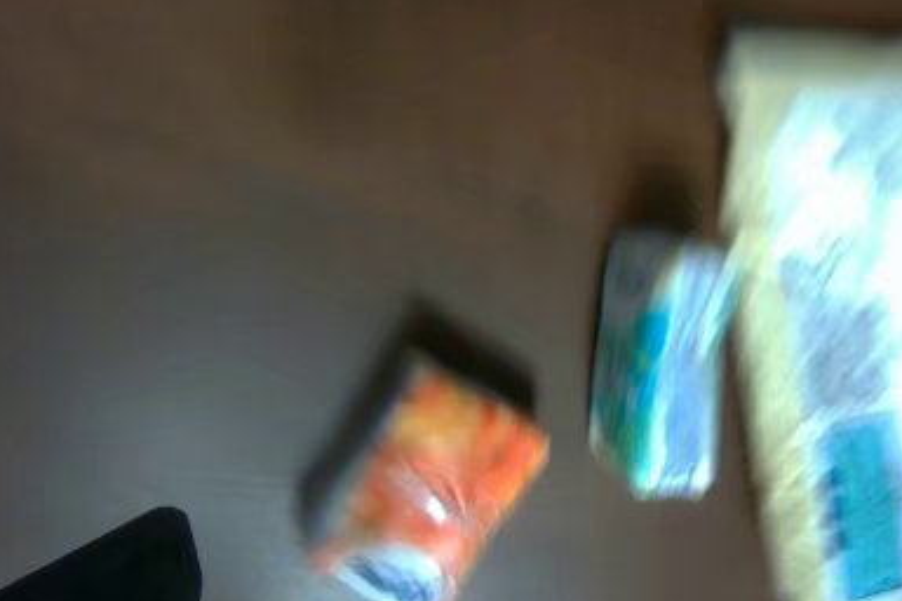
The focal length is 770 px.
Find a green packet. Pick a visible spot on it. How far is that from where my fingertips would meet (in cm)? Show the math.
Where the fingertips would meet: pixel (550, 555), depth ≈ 9.5 cm
Green packet: pixel (670, 273), depth ≈ 22.6 cm
Ahead = object depth - fingertip depth = 22.6 - 9.5 = 13.1 cm
Right of the fingertips ≈ 3.4 cm
Down from the fingertips ≈ -3.7 cm
Distance = √(ahead² + right² + down²) = √(13.1² + 3.4² + (-3.7)²) = 14.0 cm
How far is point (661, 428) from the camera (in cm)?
23.0
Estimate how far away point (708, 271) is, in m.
0.23
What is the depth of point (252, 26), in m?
0.23
